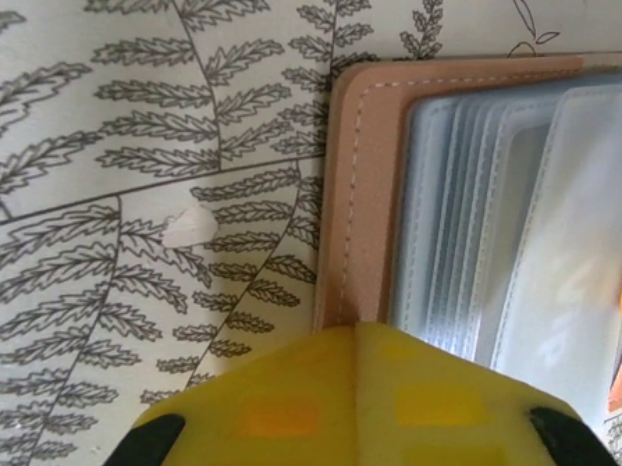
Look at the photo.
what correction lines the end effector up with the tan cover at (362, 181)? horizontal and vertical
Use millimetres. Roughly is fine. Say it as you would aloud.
one millimetre to the right and thirty-two millimetres up
